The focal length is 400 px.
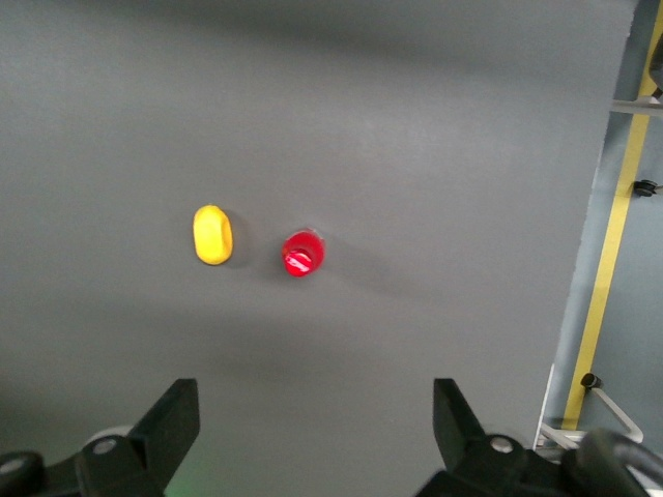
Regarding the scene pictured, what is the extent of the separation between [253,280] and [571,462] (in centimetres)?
52.8

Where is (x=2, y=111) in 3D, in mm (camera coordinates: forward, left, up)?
(548, 462, 191)

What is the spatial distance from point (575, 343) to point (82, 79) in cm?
165.6

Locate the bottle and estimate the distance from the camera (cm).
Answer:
[303,254], 40.7 cm

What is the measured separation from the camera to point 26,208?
1.854 ft

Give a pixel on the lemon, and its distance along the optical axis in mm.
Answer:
[213, 235], 534 mm

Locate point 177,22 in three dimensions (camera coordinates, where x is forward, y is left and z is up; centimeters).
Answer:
(54.2, 21.7, 31.1)

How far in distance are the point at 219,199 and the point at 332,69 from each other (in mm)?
242

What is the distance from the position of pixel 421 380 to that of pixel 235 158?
0.433 metres

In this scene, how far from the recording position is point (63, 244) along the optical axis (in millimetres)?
573

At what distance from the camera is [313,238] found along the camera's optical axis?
48.3 cm

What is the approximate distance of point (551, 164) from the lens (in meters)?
0.583

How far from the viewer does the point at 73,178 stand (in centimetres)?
56.2

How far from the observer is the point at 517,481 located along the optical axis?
8.5cm

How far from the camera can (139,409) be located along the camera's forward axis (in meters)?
0.607

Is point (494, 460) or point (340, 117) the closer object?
point (494, 460)

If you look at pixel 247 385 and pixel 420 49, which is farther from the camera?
pixel 247 385

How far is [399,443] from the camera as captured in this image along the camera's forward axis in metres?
0.628

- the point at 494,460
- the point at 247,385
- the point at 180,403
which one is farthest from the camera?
the point at 247,385
